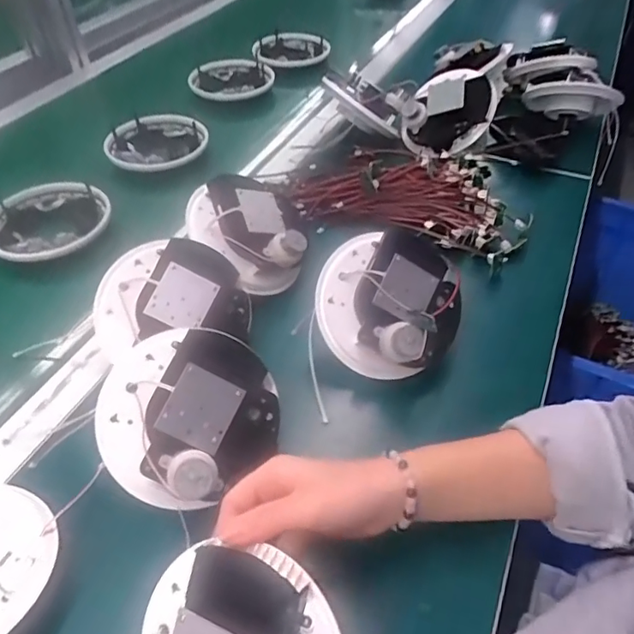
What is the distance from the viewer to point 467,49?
29.49 inches

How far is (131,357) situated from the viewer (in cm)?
37.4

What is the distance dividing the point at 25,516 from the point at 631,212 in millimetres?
927

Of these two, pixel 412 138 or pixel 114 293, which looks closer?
pixel 114 293

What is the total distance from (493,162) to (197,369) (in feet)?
1.614

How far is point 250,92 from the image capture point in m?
0.789

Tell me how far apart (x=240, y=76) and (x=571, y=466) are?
75.3 cm

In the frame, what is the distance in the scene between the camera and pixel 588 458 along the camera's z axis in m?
0.330

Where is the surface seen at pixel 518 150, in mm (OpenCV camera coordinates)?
(252, -208, 645)

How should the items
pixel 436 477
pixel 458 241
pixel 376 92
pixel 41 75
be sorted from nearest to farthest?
1. pixel 436 477
2. pixel 458 241
3. pixel 376 92
4. pixel 41 75

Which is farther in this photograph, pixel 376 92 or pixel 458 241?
pixel 376 92

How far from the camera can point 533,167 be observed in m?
0.651

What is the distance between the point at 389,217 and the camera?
57.4 cm

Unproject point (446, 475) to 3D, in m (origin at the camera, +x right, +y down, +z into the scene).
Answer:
(0.084, 0.103, 0.335)

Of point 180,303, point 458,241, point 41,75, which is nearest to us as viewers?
point 180,303

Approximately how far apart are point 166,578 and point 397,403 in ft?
0.781

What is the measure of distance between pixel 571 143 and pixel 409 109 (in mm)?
215

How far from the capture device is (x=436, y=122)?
656 mm

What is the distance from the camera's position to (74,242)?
55.9 cm

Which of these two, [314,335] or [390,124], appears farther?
[390,124]

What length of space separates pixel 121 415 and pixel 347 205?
34.3cm

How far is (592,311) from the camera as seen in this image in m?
0.901

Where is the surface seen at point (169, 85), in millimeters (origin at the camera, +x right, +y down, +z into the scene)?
(-347, -544, 1214)
